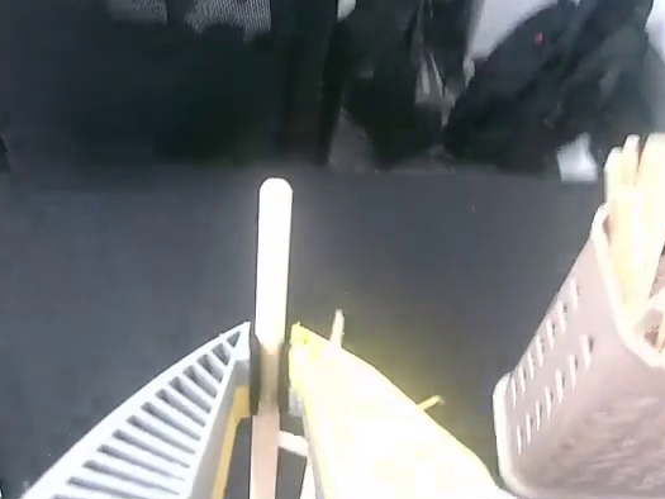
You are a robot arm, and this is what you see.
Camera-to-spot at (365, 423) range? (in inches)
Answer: Approximately 3.8 inches
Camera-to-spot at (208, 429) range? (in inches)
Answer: Approximately 3.7 inches
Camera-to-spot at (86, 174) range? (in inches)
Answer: Approximately 19.1 inches
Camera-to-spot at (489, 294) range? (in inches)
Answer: Approximately 15.9 inches
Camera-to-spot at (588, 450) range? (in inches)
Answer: Approximately 10.6 inches
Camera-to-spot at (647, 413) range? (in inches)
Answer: Approximately 9.2 inches
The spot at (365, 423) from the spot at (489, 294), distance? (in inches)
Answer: Approximately 12.8 inches
